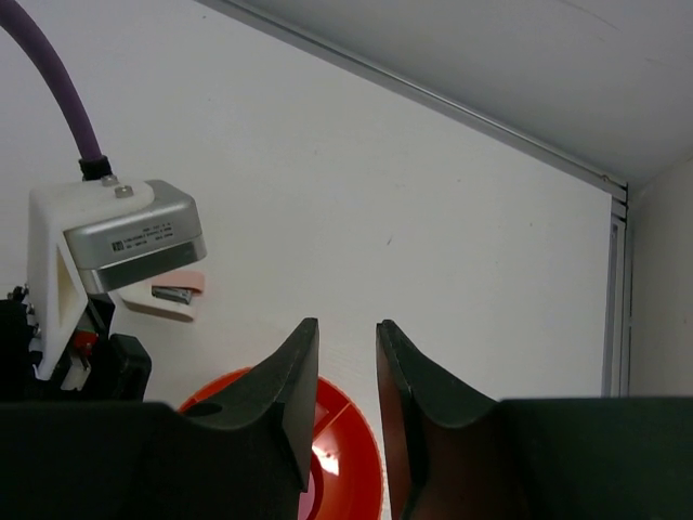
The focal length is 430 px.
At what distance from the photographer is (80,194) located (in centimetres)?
14.2

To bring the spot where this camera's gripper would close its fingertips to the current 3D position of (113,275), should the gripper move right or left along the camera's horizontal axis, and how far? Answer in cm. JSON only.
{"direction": "left", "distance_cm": 7.8}

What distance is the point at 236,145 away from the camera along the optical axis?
18.55 inches

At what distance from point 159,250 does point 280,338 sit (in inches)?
10.17

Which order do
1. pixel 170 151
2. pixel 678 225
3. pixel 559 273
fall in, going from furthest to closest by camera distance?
pixel 678 225 > pixel 559 273 > pixel 170 151

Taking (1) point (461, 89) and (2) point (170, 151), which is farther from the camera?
(1) point (461, 89)

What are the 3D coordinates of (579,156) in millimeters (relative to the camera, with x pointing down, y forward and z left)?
(-164, 639, -341)

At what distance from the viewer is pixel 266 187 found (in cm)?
45.9

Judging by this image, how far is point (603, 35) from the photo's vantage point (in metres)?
0.496

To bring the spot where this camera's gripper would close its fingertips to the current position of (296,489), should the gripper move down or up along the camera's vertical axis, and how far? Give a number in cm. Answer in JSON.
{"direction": "down", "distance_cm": 2.5}

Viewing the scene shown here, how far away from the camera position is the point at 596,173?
0.632 meters

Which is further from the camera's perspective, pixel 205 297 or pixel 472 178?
pixel 472 178

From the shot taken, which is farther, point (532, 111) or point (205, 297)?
point (532, 111)

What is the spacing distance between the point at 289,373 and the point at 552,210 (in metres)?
0.540

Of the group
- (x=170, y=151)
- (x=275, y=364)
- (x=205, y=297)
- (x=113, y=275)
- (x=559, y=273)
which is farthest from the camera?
(x=559, y=273)

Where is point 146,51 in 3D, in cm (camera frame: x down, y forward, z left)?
(-25.1, 49.4, 24.3)

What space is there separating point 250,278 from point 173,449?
386 millimetres

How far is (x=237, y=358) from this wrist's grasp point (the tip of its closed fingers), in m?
0.260

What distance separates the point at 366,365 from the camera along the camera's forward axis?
40.7 cm

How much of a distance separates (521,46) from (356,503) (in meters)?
0.547

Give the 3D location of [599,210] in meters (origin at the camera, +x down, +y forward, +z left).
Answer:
(-0.074, 0.574, -0.333)

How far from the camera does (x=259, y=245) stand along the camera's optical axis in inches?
16.91

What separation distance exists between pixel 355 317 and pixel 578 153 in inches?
17.93

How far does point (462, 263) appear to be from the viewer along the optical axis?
0.483m

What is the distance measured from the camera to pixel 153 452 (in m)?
0.033

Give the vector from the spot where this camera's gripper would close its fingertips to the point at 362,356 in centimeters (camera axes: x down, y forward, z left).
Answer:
(6.6, 26.1, -1.0)

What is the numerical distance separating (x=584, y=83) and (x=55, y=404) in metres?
0.658
